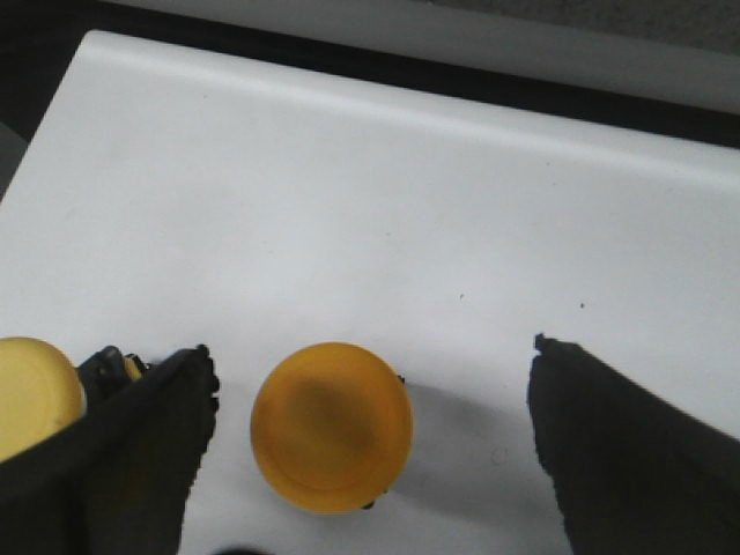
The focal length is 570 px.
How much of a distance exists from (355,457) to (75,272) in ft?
0.517

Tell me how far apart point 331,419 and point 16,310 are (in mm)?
161

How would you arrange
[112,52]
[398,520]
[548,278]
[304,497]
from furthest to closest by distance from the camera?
[112,52]
[548,278]
[398,520]
[304,497]

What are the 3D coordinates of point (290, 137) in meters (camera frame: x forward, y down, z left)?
(0.245, -0.050, 0.035)

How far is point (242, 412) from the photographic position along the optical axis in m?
0.209

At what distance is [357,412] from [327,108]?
0.153 meters

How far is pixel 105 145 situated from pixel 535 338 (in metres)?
0.197

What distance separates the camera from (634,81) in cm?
22.2

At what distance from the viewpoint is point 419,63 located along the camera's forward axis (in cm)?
24.7

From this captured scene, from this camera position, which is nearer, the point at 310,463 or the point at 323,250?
the point at 310,463

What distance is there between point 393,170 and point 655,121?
109 millimetres

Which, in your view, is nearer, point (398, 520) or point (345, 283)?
point (398, 520)

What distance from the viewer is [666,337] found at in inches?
8.15

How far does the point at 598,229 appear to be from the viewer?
8.74 inches

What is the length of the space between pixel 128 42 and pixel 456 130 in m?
0.158

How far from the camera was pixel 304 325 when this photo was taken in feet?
0.712

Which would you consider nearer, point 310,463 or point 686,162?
point 310,463

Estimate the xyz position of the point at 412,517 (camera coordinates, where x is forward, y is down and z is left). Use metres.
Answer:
(0.193, 0.090, -0.014)

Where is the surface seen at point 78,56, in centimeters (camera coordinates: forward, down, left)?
(26.6, -9.1, 13.6)

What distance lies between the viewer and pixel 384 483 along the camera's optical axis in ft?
0.425

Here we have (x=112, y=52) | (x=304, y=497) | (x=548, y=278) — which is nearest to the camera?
(x=304, y=497)

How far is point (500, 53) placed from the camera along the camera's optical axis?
22.5cm

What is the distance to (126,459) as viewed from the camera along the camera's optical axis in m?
0.080
